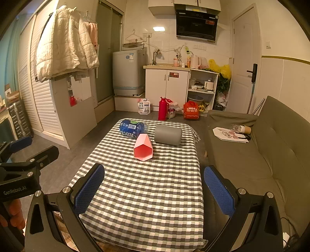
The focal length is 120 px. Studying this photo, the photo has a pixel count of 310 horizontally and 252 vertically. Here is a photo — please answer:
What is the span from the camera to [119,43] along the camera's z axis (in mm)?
1848

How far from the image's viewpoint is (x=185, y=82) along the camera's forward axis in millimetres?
1761

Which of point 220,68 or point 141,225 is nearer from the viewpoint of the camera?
point 141,225

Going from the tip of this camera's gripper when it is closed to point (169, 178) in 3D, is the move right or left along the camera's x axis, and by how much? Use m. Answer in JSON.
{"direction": "right", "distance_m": 0.043}

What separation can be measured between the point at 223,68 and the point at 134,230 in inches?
88.98

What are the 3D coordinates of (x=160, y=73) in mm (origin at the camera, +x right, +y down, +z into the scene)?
(88, -914, 1766)

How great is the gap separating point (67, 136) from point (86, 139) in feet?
0.944

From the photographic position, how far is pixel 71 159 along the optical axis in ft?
3.276

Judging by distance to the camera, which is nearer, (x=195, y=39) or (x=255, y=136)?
(x=255, y=136)

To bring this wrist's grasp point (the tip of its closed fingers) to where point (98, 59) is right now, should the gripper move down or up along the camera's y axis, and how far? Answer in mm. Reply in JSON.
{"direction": "up", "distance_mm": 770}

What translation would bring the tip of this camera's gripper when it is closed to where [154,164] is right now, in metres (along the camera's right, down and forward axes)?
(-0.003, 0.077, 0.259)

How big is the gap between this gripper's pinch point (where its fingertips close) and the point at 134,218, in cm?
20.3

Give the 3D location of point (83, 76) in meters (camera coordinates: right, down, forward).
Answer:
(-0.859, -0.641, 1.138)

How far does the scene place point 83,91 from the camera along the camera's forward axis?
1.235m

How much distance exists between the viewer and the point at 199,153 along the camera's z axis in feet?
3.873

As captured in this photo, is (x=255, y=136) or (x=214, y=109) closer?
(x=255, y=136)

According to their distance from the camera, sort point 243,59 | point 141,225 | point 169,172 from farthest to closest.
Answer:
point 243,59 → point 169,172 → point 141,225

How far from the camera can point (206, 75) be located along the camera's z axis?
1.800 metres

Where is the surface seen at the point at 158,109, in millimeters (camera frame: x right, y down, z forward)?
(52, -372, 2078)

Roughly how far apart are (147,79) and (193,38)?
1202 millimetres

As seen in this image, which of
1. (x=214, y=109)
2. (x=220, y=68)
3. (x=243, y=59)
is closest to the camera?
(x=243, y=59)

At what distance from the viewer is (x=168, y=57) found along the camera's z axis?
75.83 inches

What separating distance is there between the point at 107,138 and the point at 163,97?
1294 millimetres

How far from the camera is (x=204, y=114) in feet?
6.582

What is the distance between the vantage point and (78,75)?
1031 millimetres

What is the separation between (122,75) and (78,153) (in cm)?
138.1

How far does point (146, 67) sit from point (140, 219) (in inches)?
77.36
